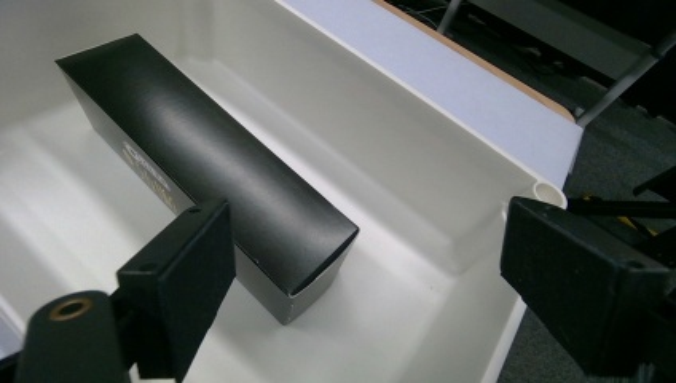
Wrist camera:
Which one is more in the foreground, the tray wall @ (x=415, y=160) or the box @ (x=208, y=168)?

The box

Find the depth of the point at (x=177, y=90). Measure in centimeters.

19.5 cm

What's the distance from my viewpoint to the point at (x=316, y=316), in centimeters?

19.8 cm

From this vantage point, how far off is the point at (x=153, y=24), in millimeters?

251 mm

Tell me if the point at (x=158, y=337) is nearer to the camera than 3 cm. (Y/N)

N

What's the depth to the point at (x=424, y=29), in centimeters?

44.5 cm

